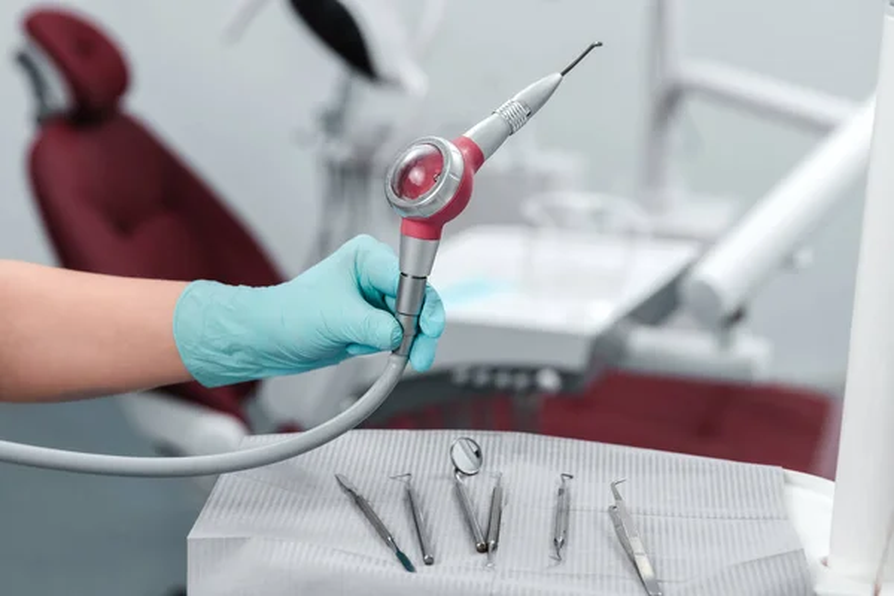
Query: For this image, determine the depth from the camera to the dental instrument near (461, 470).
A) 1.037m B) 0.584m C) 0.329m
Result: A
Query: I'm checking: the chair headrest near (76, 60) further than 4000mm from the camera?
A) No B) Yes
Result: A
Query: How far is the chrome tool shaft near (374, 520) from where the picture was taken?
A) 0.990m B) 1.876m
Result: A
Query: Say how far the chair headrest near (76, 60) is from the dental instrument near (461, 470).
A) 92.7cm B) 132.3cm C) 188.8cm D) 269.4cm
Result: B
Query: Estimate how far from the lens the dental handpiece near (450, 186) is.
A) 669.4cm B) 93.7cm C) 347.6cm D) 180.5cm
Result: B
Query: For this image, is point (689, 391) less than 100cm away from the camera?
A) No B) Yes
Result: A
